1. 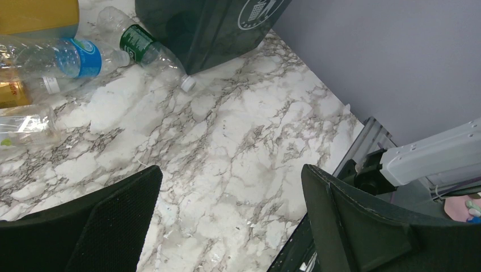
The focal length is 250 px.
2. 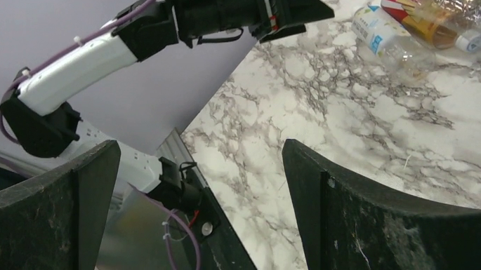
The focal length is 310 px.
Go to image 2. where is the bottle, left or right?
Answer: right
